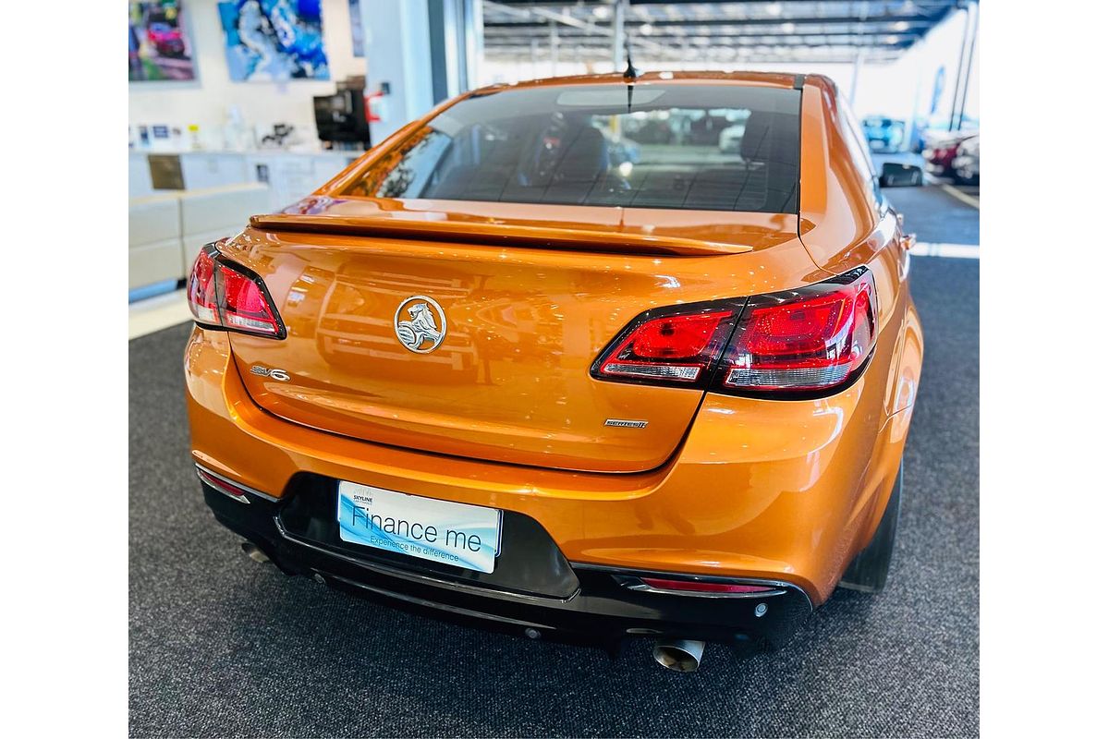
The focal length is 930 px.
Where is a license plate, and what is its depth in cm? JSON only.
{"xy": [420, 526], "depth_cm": 212.1}
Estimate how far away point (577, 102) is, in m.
3.089
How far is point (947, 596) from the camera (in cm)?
296.0
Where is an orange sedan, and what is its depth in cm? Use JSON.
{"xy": [573, 366], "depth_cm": 193.9}
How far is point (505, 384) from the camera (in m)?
2.002
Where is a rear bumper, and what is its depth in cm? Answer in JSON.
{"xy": [612, 521], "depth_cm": 196.0}
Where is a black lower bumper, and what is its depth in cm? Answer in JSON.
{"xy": [504, 590], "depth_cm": 208.5}
